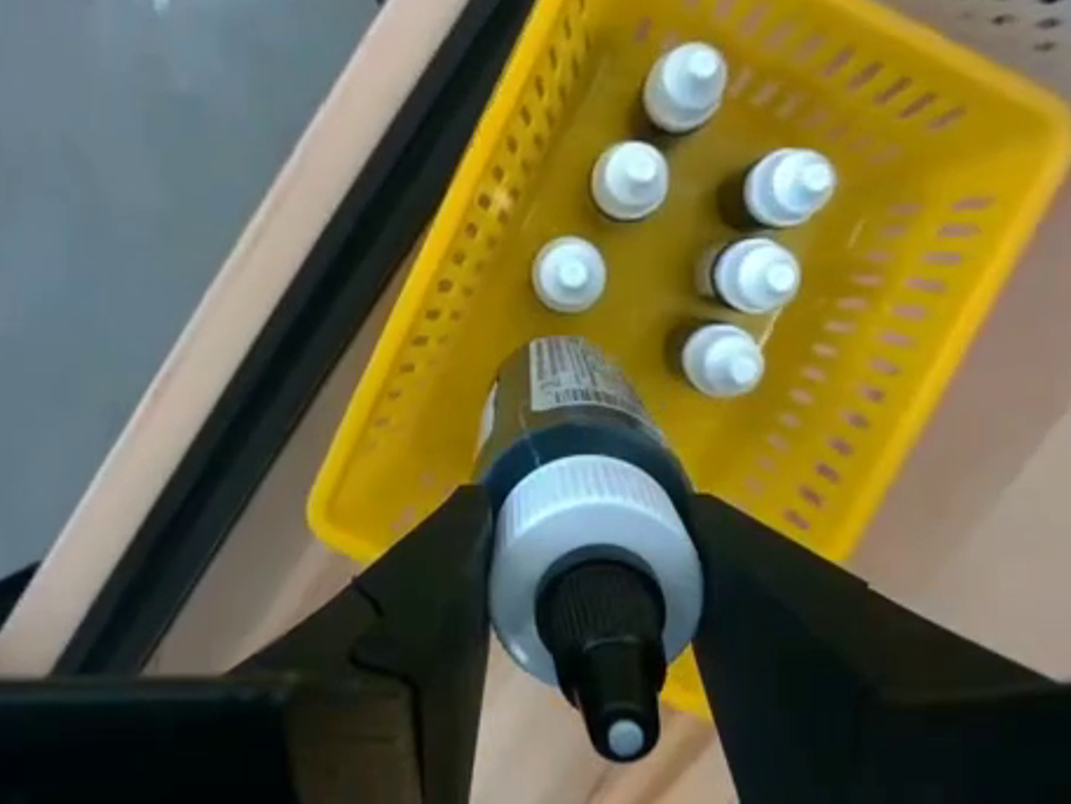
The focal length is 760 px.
**Question:** The yellow slotted plastic bin at (945, 137) doesn't move. Which direction in the frame, up or down, does the small bottle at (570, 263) have to travel to reach it?
**Answer:** up

**Question:** Left or right: which way does the white cap at (629, 184) travel to reach the yellow slotted plastic bin at (945, 137) in this shot?
**Answer:** right

**Question:** From the camera's view, to reach the yellow slotted plastic bin at (945, 137), which way must the small bottle travel horizontally?
**Answer:** right

**Question:** Would a finger opening of 30 mm be too small for the small bottle? Answer yes or no.
**Answer:** no

**Question:** Hey, quick question: would the white cap at (629, 184) be narrow enough for the gripper if the fingers open to 34 mm? Answer yes or no.
**Answer:** yes

